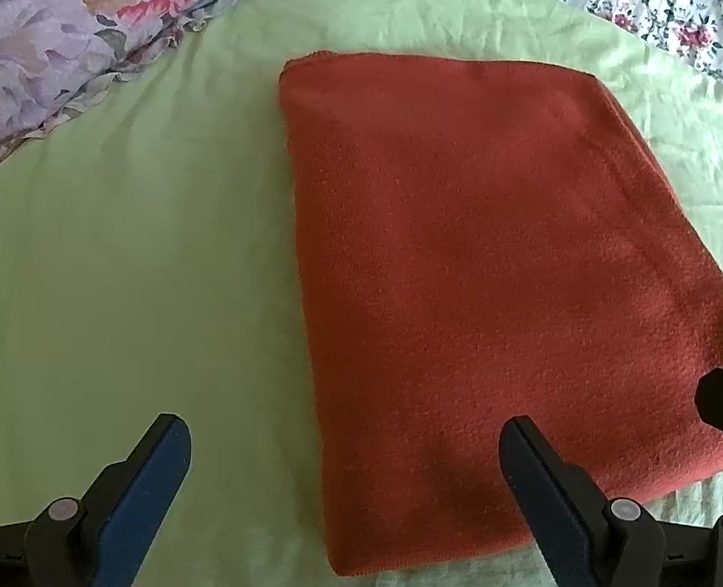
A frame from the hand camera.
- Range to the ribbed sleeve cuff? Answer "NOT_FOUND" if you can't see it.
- NOT_FOUND
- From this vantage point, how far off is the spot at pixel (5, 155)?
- 25.4cm
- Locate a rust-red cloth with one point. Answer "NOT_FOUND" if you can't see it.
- (493, 278)
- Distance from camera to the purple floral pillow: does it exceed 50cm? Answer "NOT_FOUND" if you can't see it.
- No
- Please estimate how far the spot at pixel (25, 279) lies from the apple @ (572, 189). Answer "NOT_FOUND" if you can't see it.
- NOT_FOUND
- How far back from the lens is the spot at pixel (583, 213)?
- 19.8cm
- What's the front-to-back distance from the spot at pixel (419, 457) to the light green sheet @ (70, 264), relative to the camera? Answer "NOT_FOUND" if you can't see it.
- 6.8cm
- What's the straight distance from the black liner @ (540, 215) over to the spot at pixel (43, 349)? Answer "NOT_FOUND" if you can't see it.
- NOT_FOUND
